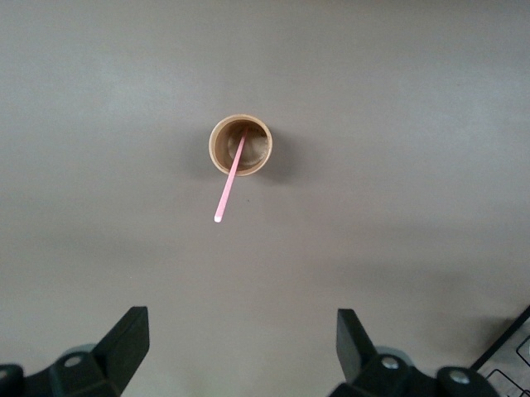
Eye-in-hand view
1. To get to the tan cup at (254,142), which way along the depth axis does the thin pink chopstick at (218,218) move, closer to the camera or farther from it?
Farther
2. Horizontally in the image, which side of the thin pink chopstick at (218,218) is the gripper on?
Right
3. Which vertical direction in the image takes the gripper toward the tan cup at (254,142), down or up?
Up
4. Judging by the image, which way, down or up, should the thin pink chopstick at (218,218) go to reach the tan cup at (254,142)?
Up
